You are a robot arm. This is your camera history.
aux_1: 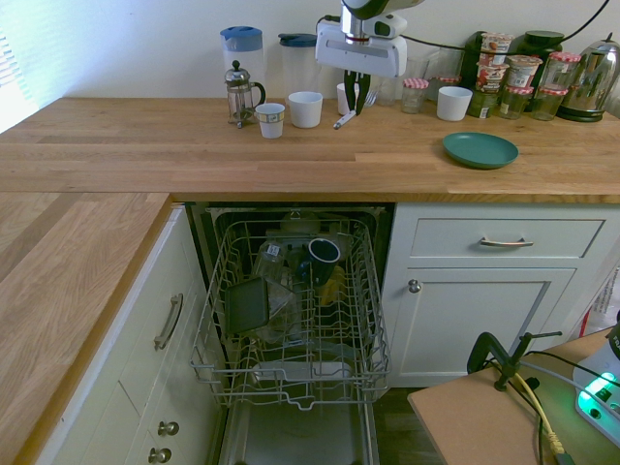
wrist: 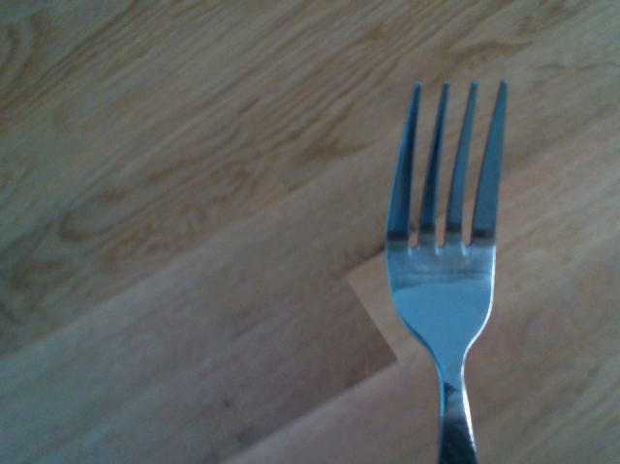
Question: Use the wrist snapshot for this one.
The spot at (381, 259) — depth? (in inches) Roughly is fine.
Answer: 11

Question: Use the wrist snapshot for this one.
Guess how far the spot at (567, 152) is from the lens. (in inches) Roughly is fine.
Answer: 11

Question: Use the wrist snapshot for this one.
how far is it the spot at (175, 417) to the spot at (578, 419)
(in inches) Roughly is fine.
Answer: 7

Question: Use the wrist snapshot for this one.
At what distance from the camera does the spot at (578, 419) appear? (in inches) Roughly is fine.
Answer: 11

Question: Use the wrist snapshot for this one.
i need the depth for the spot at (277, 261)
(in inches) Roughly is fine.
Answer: 11

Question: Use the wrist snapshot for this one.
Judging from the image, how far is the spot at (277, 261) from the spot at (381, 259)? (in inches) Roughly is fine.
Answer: 2

